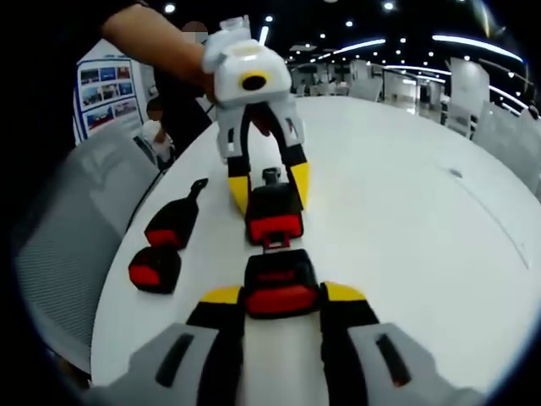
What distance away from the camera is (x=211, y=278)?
0.478 feet

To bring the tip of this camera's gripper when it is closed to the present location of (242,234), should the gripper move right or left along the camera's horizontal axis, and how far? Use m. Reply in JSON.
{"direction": "left", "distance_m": 0.041}

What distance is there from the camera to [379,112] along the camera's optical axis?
0.707 meters

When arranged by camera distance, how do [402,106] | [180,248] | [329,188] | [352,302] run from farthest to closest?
[402,106]
[329,188]
[180,248]
[352,302]

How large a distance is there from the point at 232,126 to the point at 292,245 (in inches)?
5.31

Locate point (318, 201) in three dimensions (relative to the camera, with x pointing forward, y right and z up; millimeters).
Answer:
(213, 51, 6)

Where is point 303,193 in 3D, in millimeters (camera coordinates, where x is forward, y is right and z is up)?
(190, 28, 15)

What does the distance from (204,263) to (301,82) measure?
21.769ft

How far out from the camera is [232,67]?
4.44 inches

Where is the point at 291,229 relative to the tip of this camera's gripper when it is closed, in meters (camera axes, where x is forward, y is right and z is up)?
(0.035, 0.009, 0.041)

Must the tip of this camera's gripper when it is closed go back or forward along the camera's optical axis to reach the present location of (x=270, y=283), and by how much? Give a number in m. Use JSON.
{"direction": "back", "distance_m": 0.020}

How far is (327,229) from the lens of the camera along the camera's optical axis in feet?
0.575

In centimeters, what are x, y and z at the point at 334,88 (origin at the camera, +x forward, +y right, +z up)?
(432.9, 174.9, 359.6)

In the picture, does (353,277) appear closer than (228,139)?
Yes

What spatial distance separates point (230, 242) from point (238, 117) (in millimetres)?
130

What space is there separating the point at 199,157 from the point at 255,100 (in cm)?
32.5

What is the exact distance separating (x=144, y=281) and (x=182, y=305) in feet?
0.142

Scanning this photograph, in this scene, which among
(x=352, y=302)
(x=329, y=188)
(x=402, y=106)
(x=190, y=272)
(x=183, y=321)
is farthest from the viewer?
(x=402, y=106)

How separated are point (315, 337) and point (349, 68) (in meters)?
6.867

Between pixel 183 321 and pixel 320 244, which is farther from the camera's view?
pixel 320 244

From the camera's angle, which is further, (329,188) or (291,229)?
(329,188)

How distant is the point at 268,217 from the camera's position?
6.14 inches

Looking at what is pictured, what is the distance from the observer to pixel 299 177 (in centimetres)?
18.7

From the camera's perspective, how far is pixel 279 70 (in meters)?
0.120

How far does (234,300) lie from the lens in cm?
8.6

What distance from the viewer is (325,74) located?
15.577 ft

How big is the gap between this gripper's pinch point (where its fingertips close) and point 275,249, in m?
0.044
